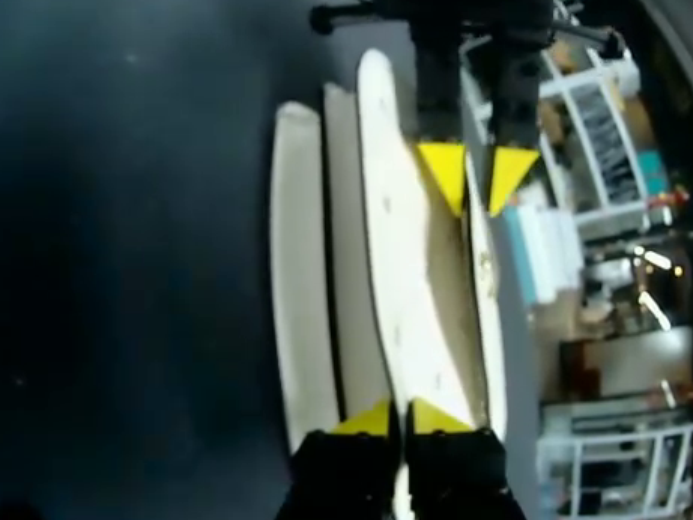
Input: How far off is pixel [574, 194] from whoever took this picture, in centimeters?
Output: Maybe 218.3 cm.
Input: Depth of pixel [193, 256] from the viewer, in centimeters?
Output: About 11.4 cm.
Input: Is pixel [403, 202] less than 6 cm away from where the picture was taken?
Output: No
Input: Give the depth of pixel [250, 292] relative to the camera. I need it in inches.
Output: About 5.1 in.
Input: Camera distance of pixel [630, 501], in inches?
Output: Somewhere near 66.6 in.
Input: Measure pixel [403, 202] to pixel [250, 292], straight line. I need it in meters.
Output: That's roughly 0.073 m.
